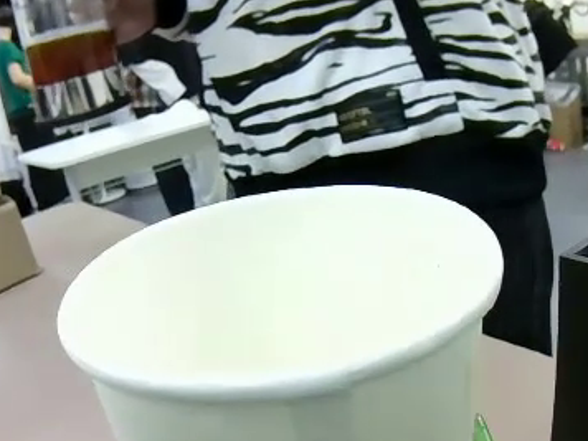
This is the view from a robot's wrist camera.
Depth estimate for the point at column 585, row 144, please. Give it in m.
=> 4.278 m.
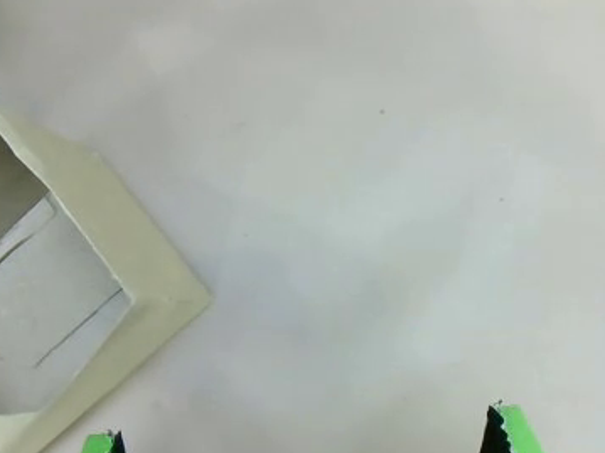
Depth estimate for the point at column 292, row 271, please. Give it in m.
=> 0.240 m.
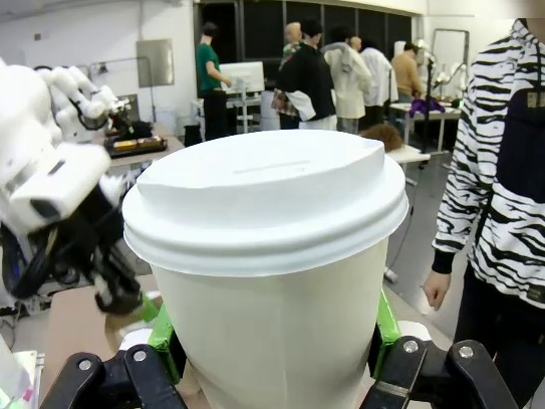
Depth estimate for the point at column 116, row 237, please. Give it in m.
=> 0.332 m.
